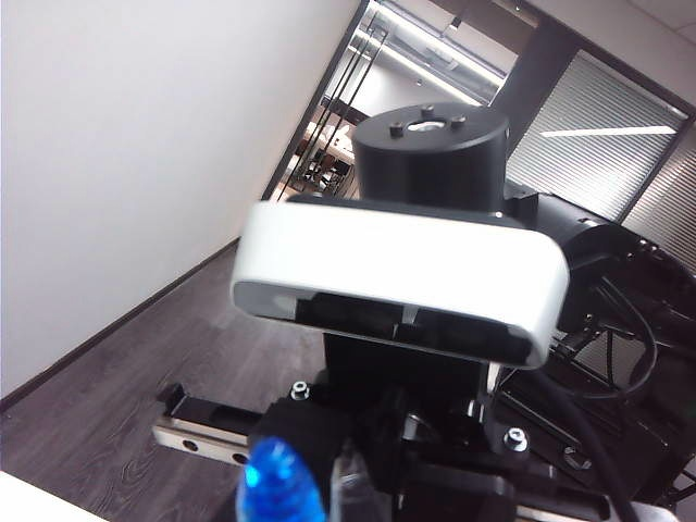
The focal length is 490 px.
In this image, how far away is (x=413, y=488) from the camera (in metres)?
0.14

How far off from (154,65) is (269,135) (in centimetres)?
76.4

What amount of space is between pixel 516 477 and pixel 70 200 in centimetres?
104.1

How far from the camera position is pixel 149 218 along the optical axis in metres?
1.30

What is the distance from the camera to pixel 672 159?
235.1 cm

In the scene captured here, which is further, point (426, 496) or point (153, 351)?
point (153, 351)

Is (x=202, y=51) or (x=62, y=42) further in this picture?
(x=202, y=51)

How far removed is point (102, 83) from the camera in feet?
2.82

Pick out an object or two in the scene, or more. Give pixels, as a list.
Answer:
- pen (280, 488)

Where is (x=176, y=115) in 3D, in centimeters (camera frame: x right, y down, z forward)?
(-41.2, -33.4, 113.1)

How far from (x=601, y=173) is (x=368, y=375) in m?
2.57

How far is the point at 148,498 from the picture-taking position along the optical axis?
3.898 ft

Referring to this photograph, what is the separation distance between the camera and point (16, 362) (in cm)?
114.1

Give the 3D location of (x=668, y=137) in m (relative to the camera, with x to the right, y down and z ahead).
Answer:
(1.469, -0.590, 2.342)

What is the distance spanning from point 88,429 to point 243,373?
0.59 metres

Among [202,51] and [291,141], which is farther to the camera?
[291,141]

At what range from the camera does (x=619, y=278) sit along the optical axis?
0.860 ft

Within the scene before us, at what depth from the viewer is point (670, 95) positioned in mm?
2269
